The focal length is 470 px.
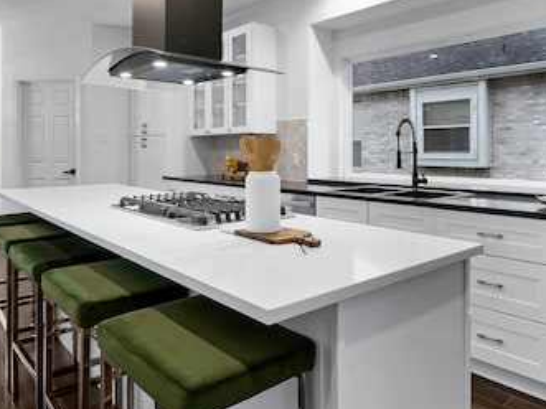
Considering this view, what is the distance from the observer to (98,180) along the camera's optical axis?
5.66 meters

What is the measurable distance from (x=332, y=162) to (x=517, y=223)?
2.01m

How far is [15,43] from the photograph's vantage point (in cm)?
540

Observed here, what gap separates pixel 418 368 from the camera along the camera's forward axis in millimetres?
1352

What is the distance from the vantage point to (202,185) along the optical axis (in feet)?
14.1

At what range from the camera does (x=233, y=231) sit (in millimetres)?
1641

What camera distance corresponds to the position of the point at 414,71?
12.5ft

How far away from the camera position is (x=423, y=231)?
259 centimetres

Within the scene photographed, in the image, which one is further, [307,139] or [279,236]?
[307,139]

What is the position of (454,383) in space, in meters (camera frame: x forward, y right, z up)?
(1.49, 0.54, -0.53)

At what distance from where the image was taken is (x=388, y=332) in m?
1.26

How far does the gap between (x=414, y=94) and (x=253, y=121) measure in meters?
1.49

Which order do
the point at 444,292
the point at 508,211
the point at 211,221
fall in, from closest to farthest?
the point at 444,292, the point at 211,221, the point at 508,211

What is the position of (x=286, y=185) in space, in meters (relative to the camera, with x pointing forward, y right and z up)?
(3.73, 0.10, 0.17)

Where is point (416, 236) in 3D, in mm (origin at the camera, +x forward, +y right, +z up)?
(1584, 476, -99)

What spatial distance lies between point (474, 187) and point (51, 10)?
4.50 m

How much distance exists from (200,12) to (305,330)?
1.47 m

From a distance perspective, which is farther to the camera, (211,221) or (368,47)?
(368,47)

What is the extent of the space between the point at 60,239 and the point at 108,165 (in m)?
3.58

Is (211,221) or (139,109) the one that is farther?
(139,109)

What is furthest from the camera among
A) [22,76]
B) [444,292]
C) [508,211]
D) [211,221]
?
[22,76]

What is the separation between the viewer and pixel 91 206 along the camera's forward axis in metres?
2.28

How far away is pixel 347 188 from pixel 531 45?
1600mm
